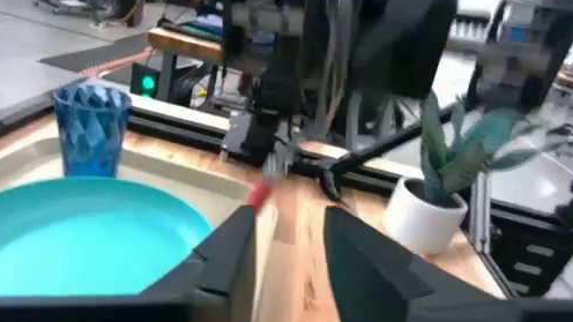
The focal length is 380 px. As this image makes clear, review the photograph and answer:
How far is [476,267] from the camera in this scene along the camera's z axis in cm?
55.0

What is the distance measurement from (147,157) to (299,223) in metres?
0.243

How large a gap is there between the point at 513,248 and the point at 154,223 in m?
0.630

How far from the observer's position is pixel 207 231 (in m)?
0.424

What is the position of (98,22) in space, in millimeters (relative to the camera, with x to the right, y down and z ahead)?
(-2527, -1865, 4853)

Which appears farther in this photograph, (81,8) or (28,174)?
(81,8)

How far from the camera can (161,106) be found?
0.748 meters

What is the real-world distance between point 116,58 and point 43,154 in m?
3.748

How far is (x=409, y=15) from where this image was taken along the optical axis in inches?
8.10

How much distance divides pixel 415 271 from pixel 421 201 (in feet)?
1.610

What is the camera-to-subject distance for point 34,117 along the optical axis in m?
0.573

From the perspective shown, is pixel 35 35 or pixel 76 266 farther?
pixel 35 35

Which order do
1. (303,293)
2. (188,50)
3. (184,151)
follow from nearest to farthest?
1. (303,293)
2. (184,151)
3. (188,50)

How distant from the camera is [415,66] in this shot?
20.8 centimetres

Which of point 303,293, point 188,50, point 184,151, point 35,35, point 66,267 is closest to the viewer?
point 66,267

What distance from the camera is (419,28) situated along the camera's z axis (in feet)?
0.665

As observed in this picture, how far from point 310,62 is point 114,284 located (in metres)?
0.269

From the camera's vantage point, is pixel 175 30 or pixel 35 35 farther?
pixel 35 35

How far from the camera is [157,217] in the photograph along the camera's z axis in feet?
1.449

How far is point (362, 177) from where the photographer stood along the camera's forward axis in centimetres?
68.5

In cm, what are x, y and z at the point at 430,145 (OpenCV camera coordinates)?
(19.7, -2.1, 52.6)

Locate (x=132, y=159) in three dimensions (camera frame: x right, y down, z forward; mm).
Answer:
(-228, -2, 539)
